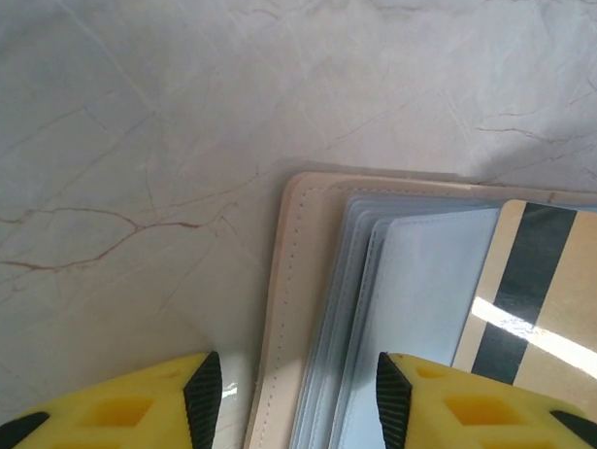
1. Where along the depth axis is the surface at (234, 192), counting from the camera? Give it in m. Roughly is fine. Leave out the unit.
0.08
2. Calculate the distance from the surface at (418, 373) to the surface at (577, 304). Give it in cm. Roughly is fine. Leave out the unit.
6
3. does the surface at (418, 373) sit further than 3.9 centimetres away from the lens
yes
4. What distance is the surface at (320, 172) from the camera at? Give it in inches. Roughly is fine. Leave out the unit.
3
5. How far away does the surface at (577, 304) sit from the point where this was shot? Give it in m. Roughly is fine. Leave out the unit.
0.10
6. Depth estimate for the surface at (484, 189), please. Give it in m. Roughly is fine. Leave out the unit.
0.12
